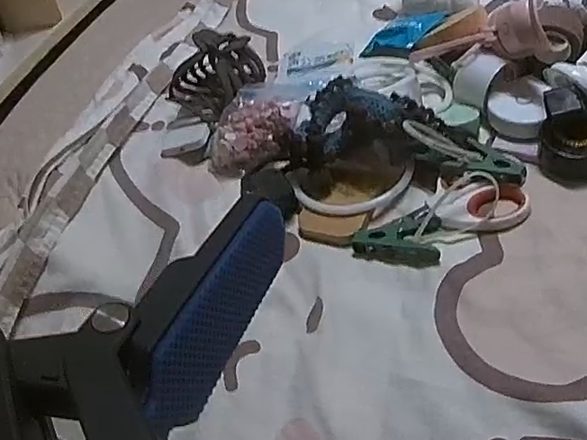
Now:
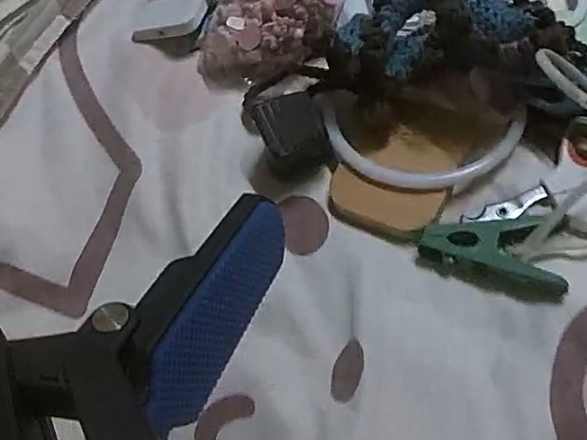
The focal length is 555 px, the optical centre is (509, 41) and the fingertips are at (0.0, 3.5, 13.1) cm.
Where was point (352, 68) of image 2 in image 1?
[303, 150]
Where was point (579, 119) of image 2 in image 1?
[444, 163]
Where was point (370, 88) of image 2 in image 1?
[315, 162]
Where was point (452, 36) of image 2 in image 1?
[356, 122]
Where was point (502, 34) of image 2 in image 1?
[385, 117]
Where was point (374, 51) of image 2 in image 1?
[314, 137]
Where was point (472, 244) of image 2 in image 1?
[382, 237]
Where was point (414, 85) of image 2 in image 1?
[342, 157]
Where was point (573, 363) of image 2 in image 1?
[448, 299]
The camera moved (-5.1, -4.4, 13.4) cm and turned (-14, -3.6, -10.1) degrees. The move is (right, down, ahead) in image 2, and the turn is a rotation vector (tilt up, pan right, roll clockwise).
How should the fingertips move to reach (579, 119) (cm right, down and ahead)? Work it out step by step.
In image 1: (444, 163)
Lens distortion: small
Without the rotation = (444, 163) rotated by (14, 3.6, 10.1) degrees = (472, 16)
Disparity in x = 472 − 579 = -107 px
Pixels from centre = 472 − 509 = -37 px
Depth = (focal length × move right − pixels from centre × move ahead) / disparity = (555 × (-5.1) − (-37) × 13.4) / (-107) = (-2830.5 − (-495.8)) / (-107) = -2334.7 / (-107) = 21.8 cm
Right of the camera = (x − centre x) × depth / focal length = (579 − 509) × 21.8 / 555 = 2.7 cm
Down from the camera = (y − centre y) × depth / focal length = (119 − 41) × 21.8 / 555 = 3.1 cm
Offset = (right, down, depth) − fingertips = (2.7, 3.1, 21.8) − (0.0, 3.5, 13.1) = (2.7, -0.4, 8.7) cm
Would the fingertips close on that exact spot? no
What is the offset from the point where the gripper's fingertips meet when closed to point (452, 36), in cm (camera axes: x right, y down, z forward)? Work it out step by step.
In image 1: (356, 122)
Lens distortion: small
Without the rotation = (356, 122) rotated by (14, 3.6, 10.1) degrees = (393, -39)
Disparity in y = -39 − 36 = -75 px
Pixels from centre = -39 − 41 = -80 px
Depth = (focal length × move down − pixels from centre × move ahead) / disparity = (555 × (-4.4) − (-80) × 13.4) / (-75) = (-2442 − (-1072)) / (-75) = -1370 / (-75) = 18.3 cm
Right of the camera = (x − centre x) × depth / focal length = (452 − 509) × 18.3 / 555 = -1.9 cm
Down from the camera = (y − centre y) × depth / focal length = (36 − 41) × 18.3 / 555 = -0.2 cm
Offset = (right, down, depth) − fingertips = (-1.9, -0.2, 18.3) − (0.0, 3.5, 13.1) = (-1.9, -3.7, 5.2) cm
Would the fingertips close on that exact spot? no
